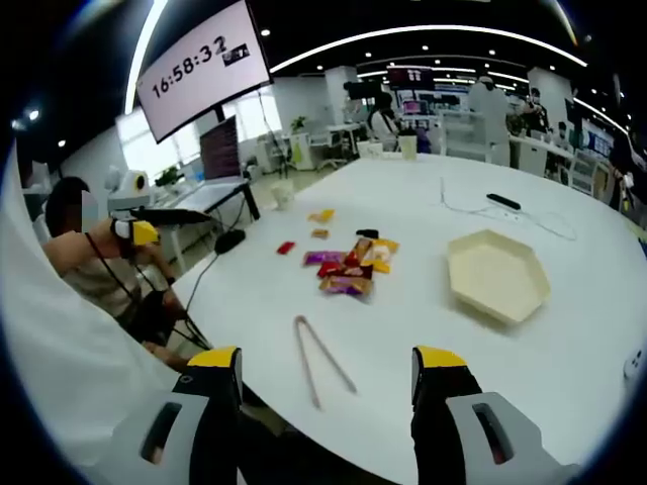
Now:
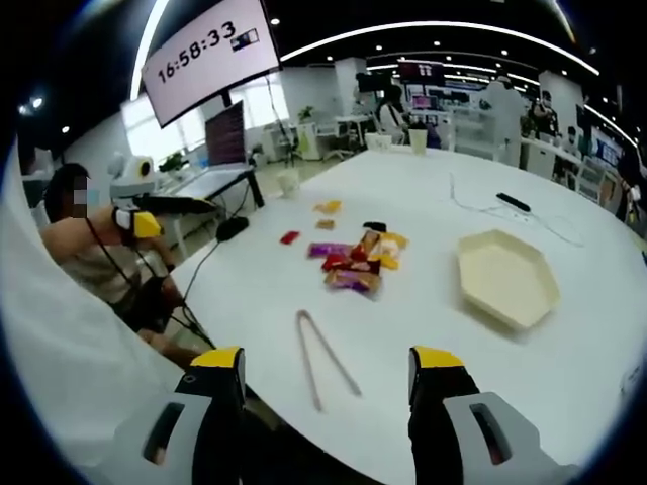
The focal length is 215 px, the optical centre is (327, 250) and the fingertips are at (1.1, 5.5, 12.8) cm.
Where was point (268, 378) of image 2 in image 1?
[267, 380]
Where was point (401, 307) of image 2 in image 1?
[394, 309]
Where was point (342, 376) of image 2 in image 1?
[339, 376]
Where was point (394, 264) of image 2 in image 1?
[386, 268]
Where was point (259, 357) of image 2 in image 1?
[259, 362]
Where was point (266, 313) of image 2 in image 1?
[265, 320]
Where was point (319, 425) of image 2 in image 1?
[319, 423]
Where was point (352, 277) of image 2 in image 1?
[345, 282]
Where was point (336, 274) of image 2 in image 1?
[330, 280]
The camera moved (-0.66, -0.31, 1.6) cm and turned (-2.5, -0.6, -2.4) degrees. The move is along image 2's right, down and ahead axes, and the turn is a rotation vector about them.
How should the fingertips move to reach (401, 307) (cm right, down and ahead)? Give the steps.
Same point in image 1: (394, 309)
Lens distortion: small
Corrected for the turn = (394, 309) rotated by (2.5, 0.6, 2.4) degrees = (393, 302)
Shift in x = 393 - 401 = -8 px, too small to triangulate
Estimated depth: about 28.3 cm
Right of the camera: about 10.5 cm
Down from the camera: about 8.0 cm
From the fingertips = (right, down, depth) - fingertips = (10.5, 8.0, 28.3) - (1.1, 5.5, 12.8) = (9.4, 2.5, 15.5) cm
Between the fingers? no
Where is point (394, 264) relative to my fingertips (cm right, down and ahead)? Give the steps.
Same point in image 1: (386, 268)
Lens distortion: small
Corrected for the turn = (386, 268) rotated by (2.5, 0.6, 2.4) degrees = (388, 261)
Shift in x = 388 - 394 = -6 px, too small to triangulate
Estimated depth: about 34.3 cm
Right of the camera: about 11.2 cm
Down from the camera: about 2.2 cm
From the fingertips = (right, down, depth) - fingertips = (11.2, 2.2, 34.3) - (1.1, 5.5, 12.8) = (10.1, -3.3, 21.5) cm
Between the fingers? no
